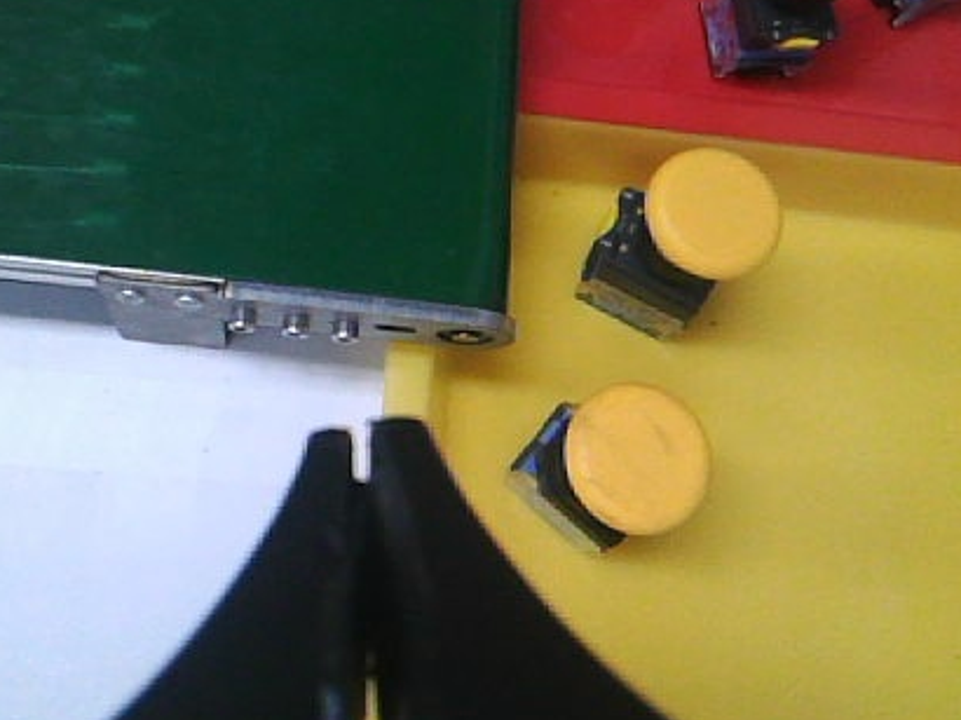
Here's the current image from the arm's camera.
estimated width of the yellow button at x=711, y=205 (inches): 1.4
